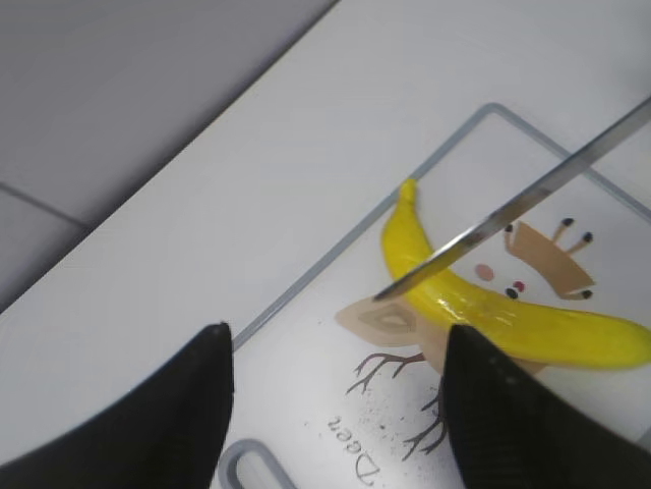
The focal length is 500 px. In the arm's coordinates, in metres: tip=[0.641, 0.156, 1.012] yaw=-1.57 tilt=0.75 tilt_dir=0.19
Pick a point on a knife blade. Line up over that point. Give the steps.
Knife blade: at (509, 214)
Spot straight below the gripper: (392, 406)
Offset right in the picture ≈ 0.089 m
Offset up in the picture ≈ 0.129 m
Picture right, in the arm's axes = (cos(yaw), sin(yaw)) = (cos(-1.57), sin(-1.57)) = (0.001, -1.000)
Picture up, in the arm's axes = (-sin(yaw), cos(yaw)) = (1.000, 0.001)
Move = offset right × picture right + offset up × picture up = 0.089 × (0.001, -1.000) + 0.129 × (1.000, 0.001) = (0.129, -0.089) m
Goal = tip + move = (0.641, 0.156) + (0.129, -0.089) = (0.770, 0.067) m
Distance to move = √(0.129² + (-0.089)²) = 0.157 m
Already lined up (within 0.02 m)? 0.157 ≥ 0.02, so no
